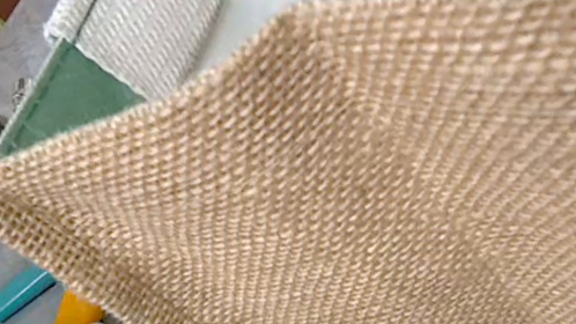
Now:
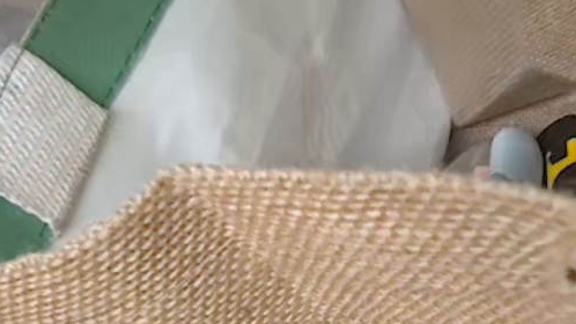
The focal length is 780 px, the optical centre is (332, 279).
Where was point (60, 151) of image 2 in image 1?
[171, 32]
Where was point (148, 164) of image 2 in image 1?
hidden
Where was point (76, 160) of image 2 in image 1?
[187, 44]
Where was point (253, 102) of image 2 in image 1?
hidden
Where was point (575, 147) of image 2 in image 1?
out of view
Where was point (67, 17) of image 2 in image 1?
out of view
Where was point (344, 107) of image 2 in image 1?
hidden
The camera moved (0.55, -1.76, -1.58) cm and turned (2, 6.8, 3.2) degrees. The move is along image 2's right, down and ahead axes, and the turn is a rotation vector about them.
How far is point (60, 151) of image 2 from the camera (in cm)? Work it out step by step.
In image 1: (171, 32)
Lens distortion: small, but non-square pixels can throw off triangulation
Depth ≈ 22.0 cm
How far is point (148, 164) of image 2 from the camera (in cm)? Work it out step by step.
In image 1: hidden, so can't triangulate
Depth ≈ 24.5 cm
